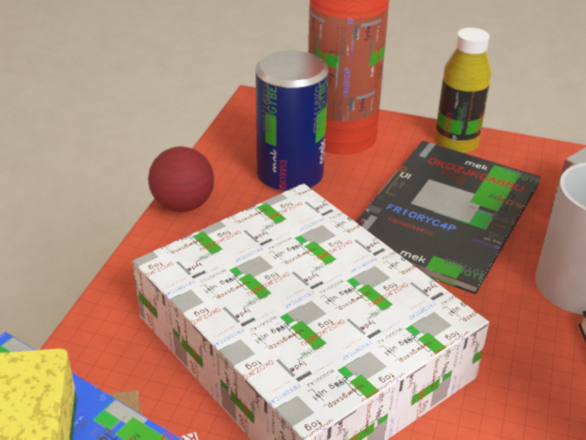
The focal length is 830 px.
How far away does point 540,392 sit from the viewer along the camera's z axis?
61.4cm

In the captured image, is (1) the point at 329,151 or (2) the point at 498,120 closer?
(1) the point at 329,151

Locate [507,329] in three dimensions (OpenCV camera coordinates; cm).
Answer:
(17.2, 8.8, 66.5)

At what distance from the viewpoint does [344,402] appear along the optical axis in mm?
528

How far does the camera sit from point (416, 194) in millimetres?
791

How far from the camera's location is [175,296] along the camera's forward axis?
602 millimetres

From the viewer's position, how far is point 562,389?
61.7 cm

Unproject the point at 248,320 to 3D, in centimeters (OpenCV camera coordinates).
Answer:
(-3.1, 7.1, 58.4)

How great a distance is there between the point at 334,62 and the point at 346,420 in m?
0.388

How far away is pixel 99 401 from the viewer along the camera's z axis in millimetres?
352

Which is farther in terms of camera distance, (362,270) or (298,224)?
(298,224)

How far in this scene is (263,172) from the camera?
0.799 meters

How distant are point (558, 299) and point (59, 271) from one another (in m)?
1.536

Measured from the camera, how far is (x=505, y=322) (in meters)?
0.671

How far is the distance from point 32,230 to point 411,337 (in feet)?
5.650

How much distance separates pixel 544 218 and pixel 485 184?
65mm

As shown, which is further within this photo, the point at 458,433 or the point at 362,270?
the point at 362,270

